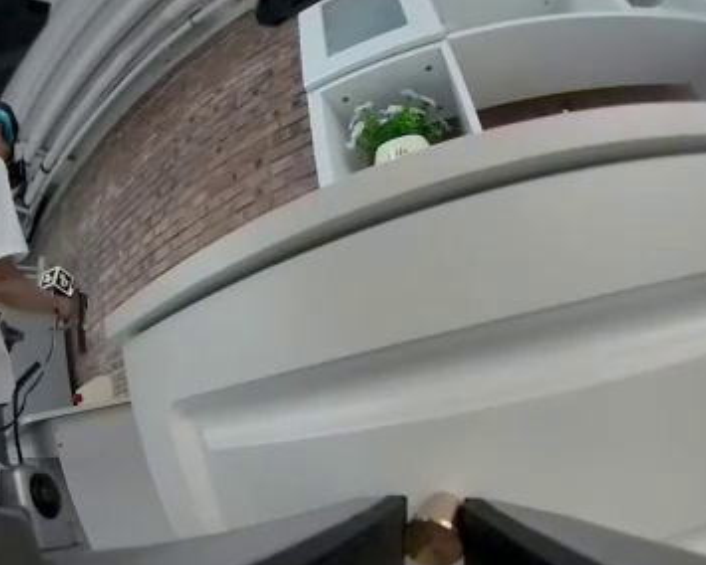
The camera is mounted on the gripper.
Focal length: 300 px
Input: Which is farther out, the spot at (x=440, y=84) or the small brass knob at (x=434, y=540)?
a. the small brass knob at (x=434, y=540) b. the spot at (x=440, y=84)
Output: b.
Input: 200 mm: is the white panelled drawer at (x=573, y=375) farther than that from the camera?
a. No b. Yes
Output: a.
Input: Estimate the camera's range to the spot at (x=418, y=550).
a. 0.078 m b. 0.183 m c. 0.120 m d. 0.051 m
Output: a.
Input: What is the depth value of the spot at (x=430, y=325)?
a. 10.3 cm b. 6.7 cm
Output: a.
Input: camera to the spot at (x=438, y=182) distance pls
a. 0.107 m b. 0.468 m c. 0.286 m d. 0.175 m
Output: a.
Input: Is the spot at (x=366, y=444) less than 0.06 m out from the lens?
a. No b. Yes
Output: a.
